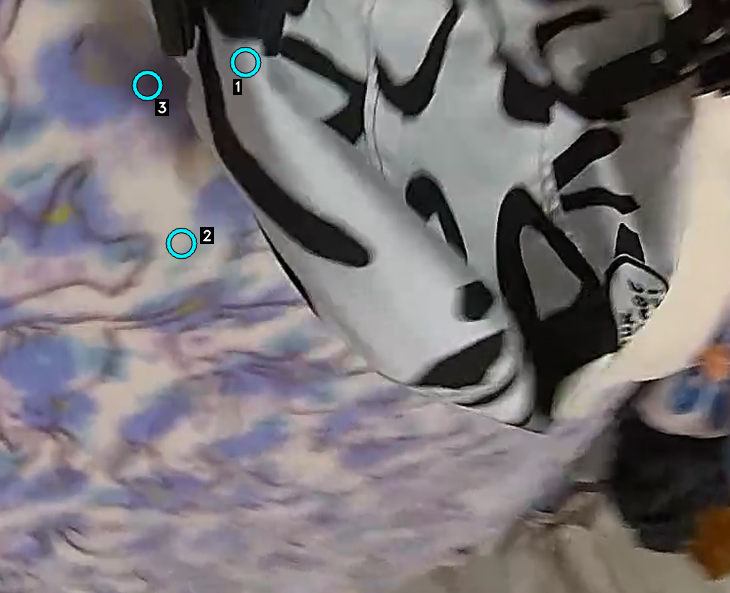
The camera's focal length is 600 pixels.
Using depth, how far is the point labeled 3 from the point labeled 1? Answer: About 12.8 cm
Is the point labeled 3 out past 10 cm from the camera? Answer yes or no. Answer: Yes
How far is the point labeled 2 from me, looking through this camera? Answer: About 26.3 cm
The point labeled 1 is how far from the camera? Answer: About 9.7 cm
